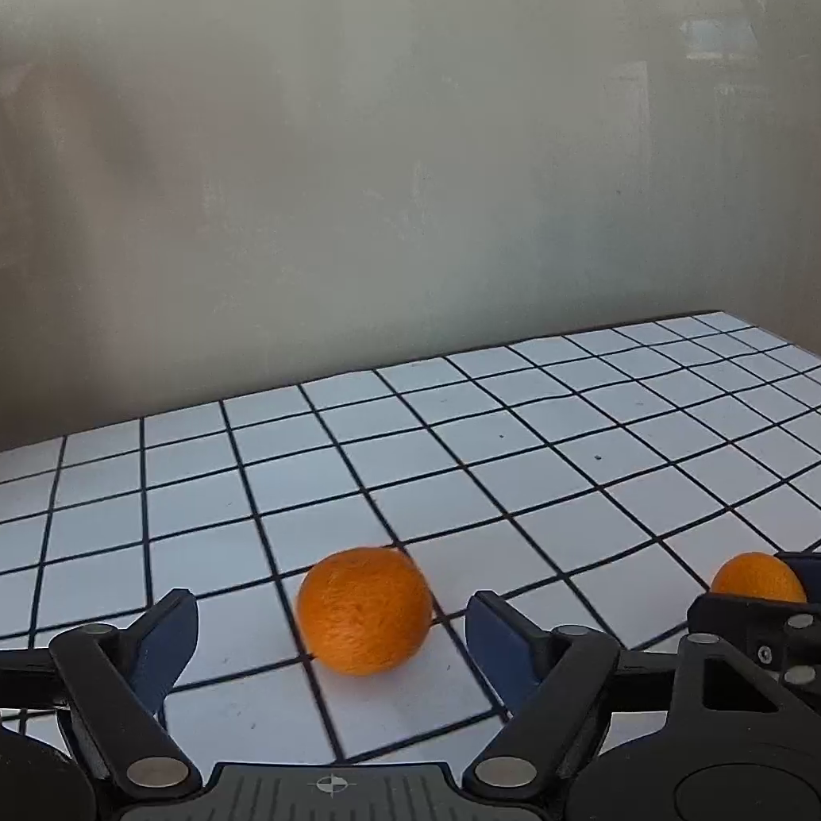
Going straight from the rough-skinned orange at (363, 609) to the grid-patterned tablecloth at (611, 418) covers 19.9 centimeters.
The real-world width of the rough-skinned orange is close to 3.9 centimeters.
